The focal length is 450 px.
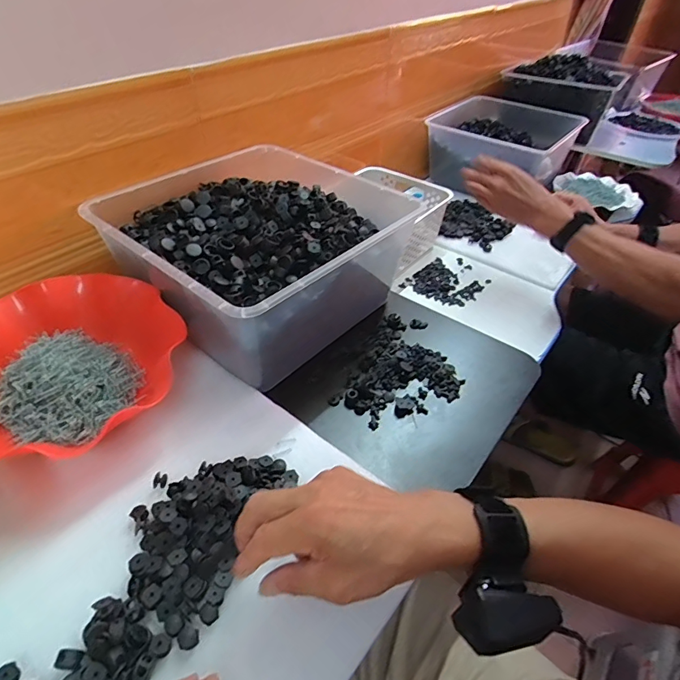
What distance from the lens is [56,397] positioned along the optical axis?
0.438 metres

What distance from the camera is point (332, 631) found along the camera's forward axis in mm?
330

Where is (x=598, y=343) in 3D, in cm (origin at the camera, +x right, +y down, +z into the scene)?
(53.2, 0.8, 92.8)

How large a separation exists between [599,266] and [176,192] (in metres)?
0.631

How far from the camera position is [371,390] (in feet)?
1.650

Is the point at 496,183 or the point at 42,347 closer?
the point at 42,347

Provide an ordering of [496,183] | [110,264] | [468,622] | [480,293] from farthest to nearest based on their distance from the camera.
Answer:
[480,293], [496,183], [110,264], [468,622]

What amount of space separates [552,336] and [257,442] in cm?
57.7

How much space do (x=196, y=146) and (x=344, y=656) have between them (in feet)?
2.005

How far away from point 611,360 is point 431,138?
0.670m

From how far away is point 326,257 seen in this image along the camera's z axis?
477 mm

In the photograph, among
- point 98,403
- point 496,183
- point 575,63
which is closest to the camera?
point 98,403

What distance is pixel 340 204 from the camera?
2.000 ft

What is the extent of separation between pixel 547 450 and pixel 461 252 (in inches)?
32.33

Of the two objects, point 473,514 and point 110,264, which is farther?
point 110,264

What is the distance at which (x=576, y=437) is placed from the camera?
1400 millimetres

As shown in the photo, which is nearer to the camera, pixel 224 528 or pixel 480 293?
pixel 224 528

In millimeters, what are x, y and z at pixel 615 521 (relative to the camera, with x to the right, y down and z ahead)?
(207, 137, 340)

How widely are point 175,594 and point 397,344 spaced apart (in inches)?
13.97

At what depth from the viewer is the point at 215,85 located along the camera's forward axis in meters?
0.594

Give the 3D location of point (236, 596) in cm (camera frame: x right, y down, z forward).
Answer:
(-7.8, 19.5, 34.2)

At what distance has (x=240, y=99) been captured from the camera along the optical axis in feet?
2.059

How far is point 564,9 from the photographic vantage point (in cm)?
169.4
